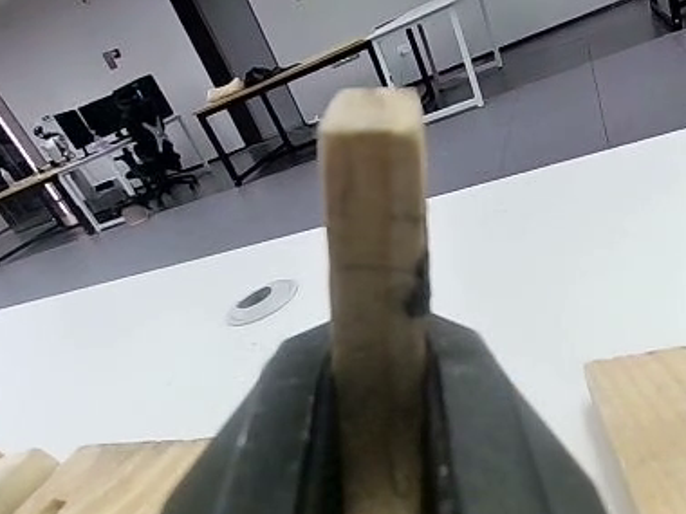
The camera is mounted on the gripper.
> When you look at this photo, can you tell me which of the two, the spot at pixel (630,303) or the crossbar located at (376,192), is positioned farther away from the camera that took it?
The spot at pixel (630,303) sits farther back.
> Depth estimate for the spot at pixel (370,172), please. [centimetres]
The depth is 6.6 cm.
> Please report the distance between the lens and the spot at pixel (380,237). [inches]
The depth is 2.6 in.
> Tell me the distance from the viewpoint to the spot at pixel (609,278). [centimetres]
Around 28.8 cm.
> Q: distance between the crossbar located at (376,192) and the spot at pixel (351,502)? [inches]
Best guess: 1.8 in.
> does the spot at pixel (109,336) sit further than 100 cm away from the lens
Nope.
